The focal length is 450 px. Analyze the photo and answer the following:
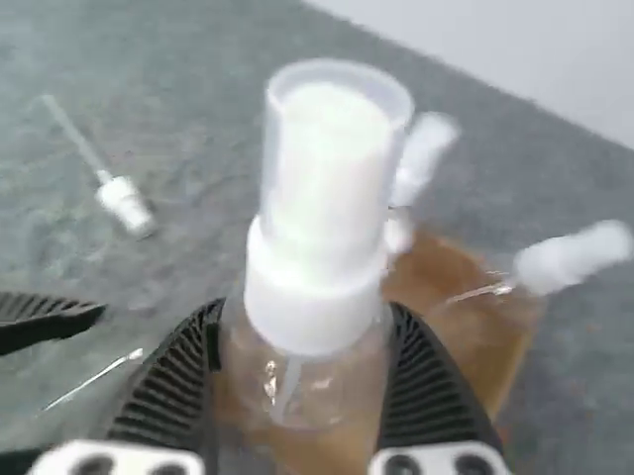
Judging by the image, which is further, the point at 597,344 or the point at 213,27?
the point at 213,27

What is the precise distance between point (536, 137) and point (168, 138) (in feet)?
1.320

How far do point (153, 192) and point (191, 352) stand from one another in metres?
0.337

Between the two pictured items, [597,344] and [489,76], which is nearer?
[597,344]

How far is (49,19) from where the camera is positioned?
1.694 ft

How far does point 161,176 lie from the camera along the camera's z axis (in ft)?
1.385

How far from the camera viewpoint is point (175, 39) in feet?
1.718

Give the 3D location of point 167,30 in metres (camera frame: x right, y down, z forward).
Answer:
(-0.186, -0.246, 0.530)

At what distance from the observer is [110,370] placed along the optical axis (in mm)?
302

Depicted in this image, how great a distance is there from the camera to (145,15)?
0.540 meters

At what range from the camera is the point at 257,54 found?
52.5cm

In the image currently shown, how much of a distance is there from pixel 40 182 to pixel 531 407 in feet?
1.477

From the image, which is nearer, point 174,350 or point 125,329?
point 174,350

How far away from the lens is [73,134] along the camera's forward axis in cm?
43.5

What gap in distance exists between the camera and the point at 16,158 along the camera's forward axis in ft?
1.353

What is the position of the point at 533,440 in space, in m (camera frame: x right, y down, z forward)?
(0.151, 0.147, 0.325)
